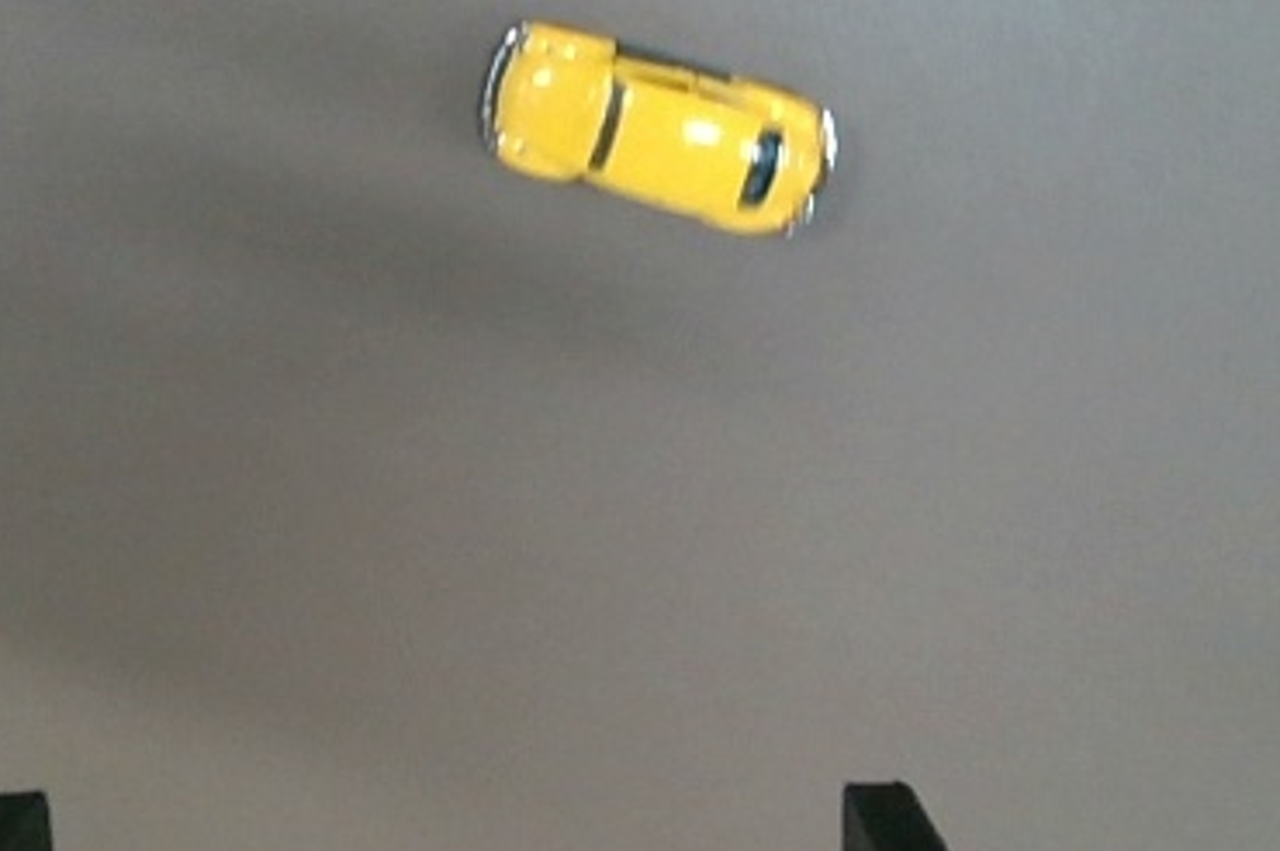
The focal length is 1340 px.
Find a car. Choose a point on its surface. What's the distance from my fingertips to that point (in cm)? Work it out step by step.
Where the fingertips would meet: at (453, 804), depth ≈ 16.4 cm
Car: at (676, 136), depth ≈ 40.3 cm
Forward = object depth − fingertip depth = 40.3 − 16.4 = 23.9 cm
Right of the fingertips ≈ 5.1 cm
Down from the fingertips ≈ -11.4 cm
Straight-line distance = √(forward² + right² + down²) = √(23.9² + 5.1² + (-11.4)²) = 27.0 cm
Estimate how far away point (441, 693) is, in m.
0.507
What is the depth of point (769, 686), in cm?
49.4
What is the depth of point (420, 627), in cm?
50.1
